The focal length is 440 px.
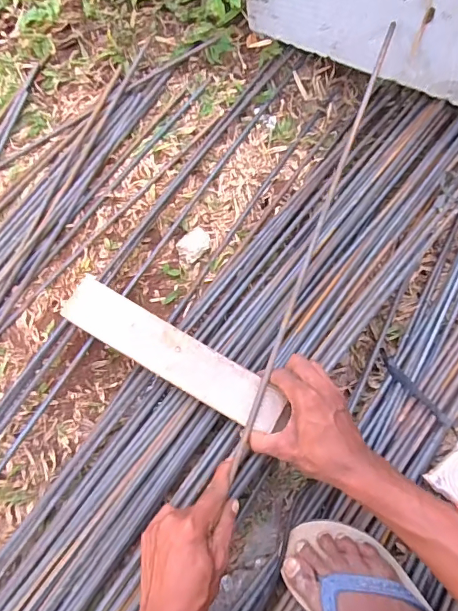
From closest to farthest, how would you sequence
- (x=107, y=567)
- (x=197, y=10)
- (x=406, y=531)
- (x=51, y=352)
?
1. (x=406, y=531)
2. (x=107, y=567)
3. (x=51, y=352)
4. (x=197, y=10)

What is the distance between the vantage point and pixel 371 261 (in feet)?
1.91

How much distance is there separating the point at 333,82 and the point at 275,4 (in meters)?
0.15

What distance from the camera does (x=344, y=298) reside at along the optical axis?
1.864ft

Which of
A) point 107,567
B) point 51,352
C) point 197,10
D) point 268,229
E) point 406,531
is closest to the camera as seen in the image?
point 406,531

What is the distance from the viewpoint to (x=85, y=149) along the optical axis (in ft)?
2.12

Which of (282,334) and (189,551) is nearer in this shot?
(189,551)

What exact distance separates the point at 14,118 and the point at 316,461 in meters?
0.66

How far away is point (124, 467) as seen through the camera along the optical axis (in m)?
0.52

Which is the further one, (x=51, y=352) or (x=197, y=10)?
(x=197, y=10)

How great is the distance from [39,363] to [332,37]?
63.8cm

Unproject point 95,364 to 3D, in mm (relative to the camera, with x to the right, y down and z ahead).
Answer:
(-179, 79, 586)

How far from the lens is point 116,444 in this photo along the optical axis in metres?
0.53

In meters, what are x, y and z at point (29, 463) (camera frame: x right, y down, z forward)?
(-0.251, 0.199, 0.550)

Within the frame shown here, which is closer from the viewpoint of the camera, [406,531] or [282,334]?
[406,531]

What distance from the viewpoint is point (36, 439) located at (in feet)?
1.82

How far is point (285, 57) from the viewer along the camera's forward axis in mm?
725

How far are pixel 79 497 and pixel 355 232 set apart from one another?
19.16 inches

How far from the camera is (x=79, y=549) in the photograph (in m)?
0.49

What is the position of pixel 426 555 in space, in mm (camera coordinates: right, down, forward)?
(172, 217, 379)

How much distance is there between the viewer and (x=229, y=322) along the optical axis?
0.57 metres

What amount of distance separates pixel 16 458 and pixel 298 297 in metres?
0.41

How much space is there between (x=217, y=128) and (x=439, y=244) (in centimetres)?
39.0
